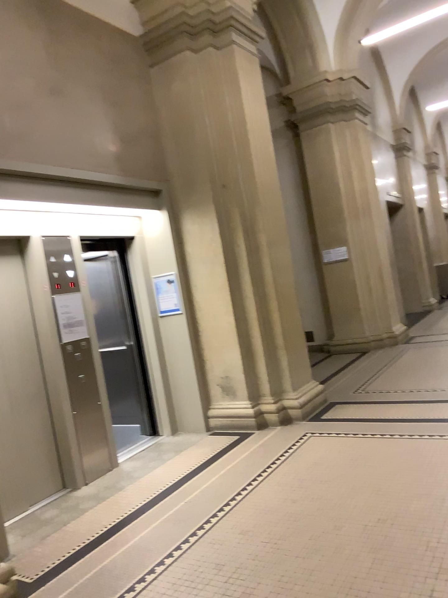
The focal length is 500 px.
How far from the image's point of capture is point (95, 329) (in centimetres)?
473

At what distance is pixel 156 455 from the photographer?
4664 millimetres

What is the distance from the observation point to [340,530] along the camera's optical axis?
2.79 m

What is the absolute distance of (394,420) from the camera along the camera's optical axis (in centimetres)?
448

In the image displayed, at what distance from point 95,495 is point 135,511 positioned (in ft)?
2.10

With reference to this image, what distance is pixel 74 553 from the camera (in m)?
3.02

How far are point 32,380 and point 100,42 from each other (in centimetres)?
319

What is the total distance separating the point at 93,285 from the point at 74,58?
202cm

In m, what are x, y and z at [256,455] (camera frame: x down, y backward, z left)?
(1.39, -4.22, -0.29)

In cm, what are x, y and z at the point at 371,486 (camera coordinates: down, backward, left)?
(127, -327, -98)

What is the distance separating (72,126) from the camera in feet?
13.9

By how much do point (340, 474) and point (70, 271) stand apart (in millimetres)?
2830

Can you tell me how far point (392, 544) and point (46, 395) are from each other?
117 inches

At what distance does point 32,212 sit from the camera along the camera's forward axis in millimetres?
4129

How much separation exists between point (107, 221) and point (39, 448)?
2162 millimetres

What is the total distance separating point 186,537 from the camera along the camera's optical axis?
300cm

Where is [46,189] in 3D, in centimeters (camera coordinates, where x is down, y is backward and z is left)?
(-83, -400, 142)

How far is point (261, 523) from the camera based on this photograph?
3.01 m
